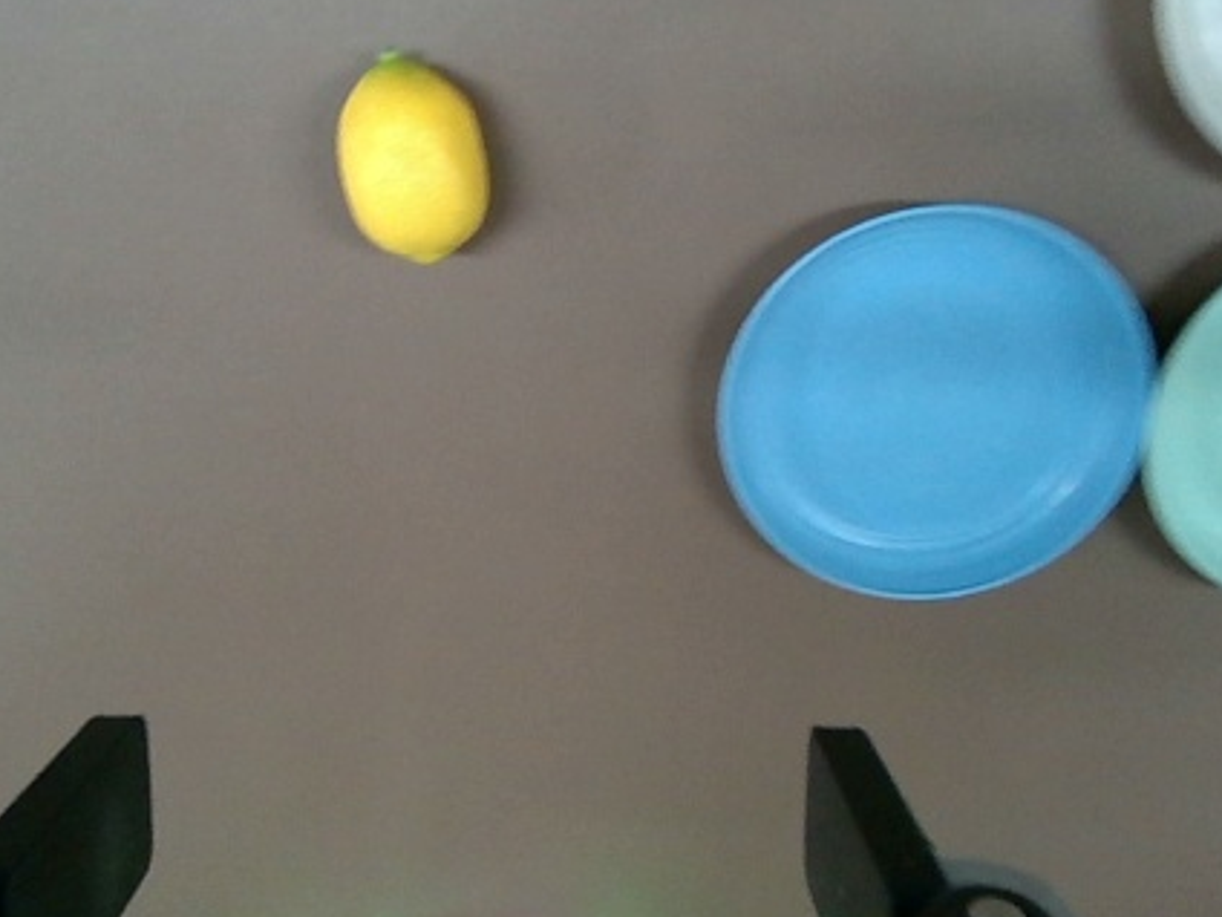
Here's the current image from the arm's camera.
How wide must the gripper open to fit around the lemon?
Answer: 2.5 in
